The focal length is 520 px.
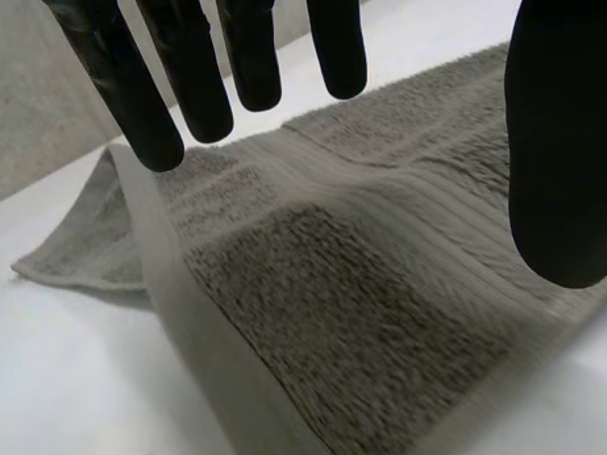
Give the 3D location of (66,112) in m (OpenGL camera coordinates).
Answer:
(-0.270, 0.132, -0.602)

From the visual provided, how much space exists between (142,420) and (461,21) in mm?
422

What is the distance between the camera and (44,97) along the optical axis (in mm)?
587

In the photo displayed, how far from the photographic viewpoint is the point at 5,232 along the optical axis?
17.48 inches

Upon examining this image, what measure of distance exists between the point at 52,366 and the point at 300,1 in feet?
2.123

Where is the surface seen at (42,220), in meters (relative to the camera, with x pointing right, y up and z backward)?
(-0.211, 0.006, -0.430)

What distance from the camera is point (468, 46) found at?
389 millimetres

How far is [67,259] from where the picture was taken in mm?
322

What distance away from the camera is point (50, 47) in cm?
58.1

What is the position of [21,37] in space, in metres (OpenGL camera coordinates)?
(-0.300, 0.203, -0.564)

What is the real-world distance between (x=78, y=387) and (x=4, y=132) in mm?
463

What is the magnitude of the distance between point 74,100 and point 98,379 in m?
0.481

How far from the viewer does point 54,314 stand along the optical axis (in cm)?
26.9

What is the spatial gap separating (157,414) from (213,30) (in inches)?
23.62

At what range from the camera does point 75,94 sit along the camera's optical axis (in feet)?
1.980

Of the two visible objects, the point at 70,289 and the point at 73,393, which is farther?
the point at 70,289

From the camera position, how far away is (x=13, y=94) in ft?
1.872

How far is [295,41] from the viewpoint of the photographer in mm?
735

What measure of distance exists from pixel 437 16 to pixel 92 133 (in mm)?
412
